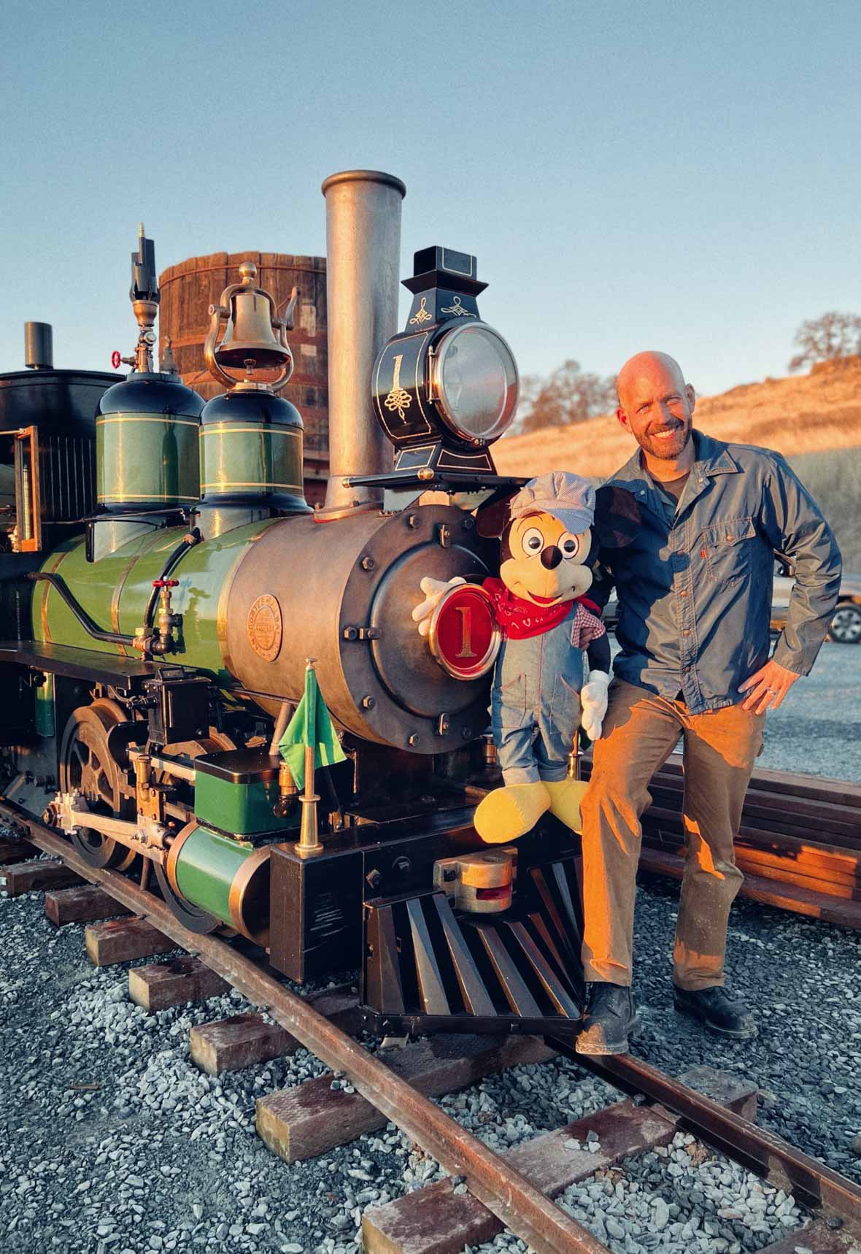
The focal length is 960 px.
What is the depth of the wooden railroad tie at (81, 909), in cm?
447.3
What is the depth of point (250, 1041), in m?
3.141
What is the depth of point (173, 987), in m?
3.621
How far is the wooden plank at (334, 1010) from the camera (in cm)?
325.2
